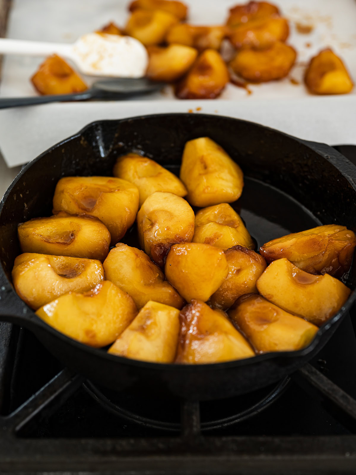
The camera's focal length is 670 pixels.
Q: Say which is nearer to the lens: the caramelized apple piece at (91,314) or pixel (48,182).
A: the caramelized apple piece at (91,314)
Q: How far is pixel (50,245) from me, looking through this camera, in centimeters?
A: ~51.2 centimeters
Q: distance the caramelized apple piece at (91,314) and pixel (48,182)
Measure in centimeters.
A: ~16.6 centimeters
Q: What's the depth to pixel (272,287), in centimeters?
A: ~48.5 centimeters
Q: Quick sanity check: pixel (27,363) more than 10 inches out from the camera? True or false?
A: true
